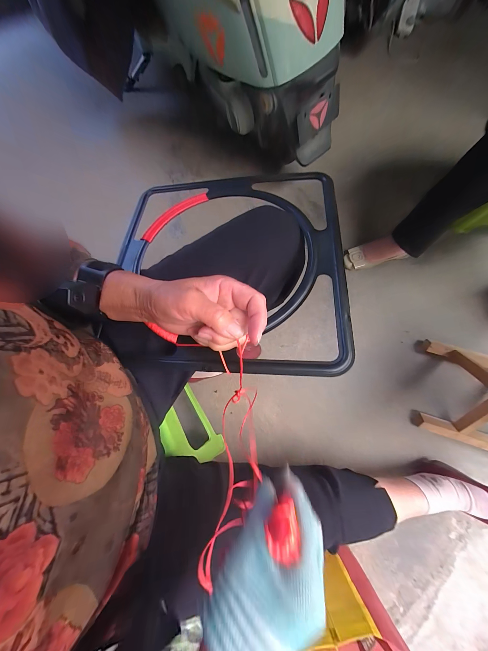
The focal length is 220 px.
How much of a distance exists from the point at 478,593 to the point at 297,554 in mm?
806

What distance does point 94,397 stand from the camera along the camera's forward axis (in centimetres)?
22.3

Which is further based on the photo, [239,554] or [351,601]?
[351,601]

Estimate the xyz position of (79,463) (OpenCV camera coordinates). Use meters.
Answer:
(-0.138, 0.116, 0.183)

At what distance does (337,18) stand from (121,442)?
87.3 cm

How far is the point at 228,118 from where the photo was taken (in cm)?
82.1

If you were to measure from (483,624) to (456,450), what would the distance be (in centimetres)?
37.6

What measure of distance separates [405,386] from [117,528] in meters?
0.77

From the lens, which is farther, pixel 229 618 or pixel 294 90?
pixel 294 90

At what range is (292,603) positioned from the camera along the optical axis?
0.518ft

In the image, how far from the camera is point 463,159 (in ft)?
1.64

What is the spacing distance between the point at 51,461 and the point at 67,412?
0.04 meters

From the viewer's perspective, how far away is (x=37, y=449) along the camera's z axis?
15.3 cm

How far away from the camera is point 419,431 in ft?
2.07

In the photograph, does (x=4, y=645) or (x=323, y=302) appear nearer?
(x=4, y=645)

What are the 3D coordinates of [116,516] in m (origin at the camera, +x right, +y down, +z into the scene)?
(-0.120, 0.180, 0.206)

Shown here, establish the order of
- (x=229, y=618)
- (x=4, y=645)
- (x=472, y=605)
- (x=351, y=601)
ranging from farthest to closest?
(x=472, y=605)
(x=351, y=601)
(x=229, y=618)
(x=4, y=645)

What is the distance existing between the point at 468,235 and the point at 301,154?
26.77 inches

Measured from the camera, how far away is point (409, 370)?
2.230 feet

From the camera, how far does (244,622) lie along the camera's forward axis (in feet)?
0.51

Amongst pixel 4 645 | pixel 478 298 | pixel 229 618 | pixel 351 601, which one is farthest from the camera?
pixel 478 298

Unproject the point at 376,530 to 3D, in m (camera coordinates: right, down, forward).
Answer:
(0.268, 0.413, 0.441)

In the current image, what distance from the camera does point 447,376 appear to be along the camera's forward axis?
2.174ft
